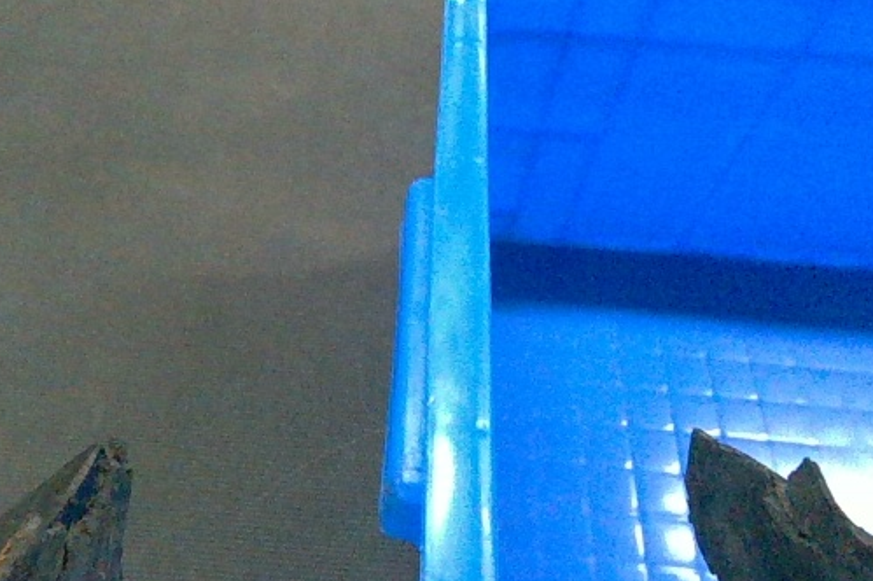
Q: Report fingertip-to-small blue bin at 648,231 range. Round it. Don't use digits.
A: Thirty-two centimetres
